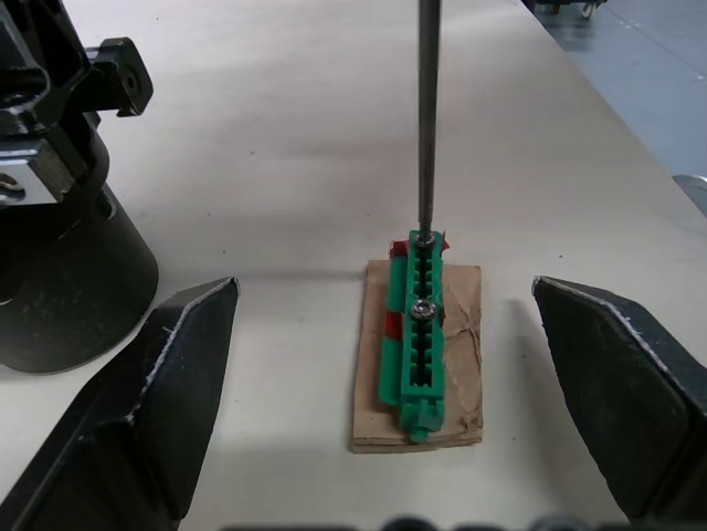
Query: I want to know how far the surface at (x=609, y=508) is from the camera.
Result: Approximately 3.2 in
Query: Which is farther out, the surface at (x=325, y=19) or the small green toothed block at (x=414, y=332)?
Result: The surface at (x=325, y=19)
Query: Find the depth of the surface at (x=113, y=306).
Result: Approximately 4.1 in
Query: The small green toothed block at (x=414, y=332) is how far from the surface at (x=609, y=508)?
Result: Approximately 1.9 in
